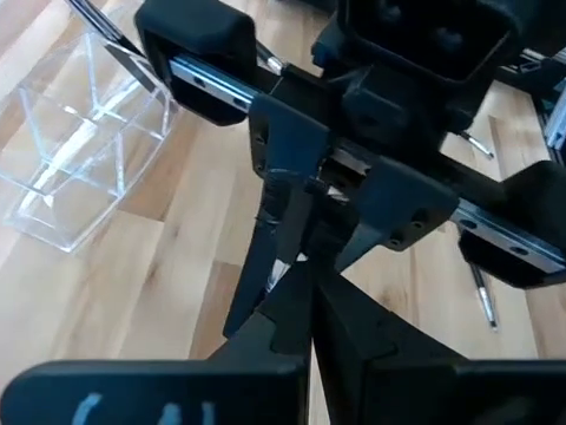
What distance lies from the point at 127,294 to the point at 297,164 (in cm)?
19.1

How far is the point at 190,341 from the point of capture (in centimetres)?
26.3

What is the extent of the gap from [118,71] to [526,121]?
0.54m

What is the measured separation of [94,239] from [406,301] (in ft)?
0.85

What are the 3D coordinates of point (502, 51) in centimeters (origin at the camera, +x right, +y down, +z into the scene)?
(6.1, -4.5, 10.7)

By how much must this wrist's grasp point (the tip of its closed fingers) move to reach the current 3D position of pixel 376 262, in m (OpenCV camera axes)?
(0.075, 0.025, 0.235)

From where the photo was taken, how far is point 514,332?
354 millimetres

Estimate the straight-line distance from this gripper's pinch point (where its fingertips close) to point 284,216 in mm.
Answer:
28

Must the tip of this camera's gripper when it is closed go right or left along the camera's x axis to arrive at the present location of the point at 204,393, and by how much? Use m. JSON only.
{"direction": "left", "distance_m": 0.016}

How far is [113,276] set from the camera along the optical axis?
26.8cm

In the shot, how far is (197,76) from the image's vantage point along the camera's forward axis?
6.19 inches

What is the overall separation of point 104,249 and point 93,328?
5.7cm

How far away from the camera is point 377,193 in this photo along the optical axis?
0.414 feet

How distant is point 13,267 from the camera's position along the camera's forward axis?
0.25 metres

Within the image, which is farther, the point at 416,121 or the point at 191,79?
the point at 191,79

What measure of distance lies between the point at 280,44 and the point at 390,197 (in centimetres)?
38.9

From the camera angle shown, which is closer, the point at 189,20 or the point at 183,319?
the point at 189,20

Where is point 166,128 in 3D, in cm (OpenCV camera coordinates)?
(-10.5, -7.6, 34.6)

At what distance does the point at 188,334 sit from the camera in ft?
0.87

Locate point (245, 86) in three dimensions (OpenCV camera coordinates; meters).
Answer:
(-0.015, -0.051, 0.155)

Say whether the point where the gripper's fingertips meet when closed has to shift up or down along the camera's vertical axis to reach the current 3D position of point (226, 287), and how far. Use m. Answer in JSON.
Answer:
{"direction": "down", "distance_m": 0.037}

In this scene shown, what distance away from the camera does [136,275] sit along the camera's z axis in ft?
0.90

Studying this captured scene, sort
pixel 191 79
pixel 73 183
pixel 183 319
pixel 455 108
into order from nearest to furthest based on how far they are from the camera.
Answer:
pixel 455 108
pixel 191 79
pixel 183 319
pixel 73 183

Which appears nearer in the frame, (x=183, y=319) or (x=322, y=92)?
(x=322, y=92)

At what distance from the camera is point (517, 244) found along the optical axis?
0.14 meters

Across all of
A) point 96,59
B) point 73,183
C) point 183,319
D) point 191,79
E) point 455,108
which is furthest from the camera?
point 96,59

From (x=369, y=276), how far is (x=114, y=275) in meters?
0.21
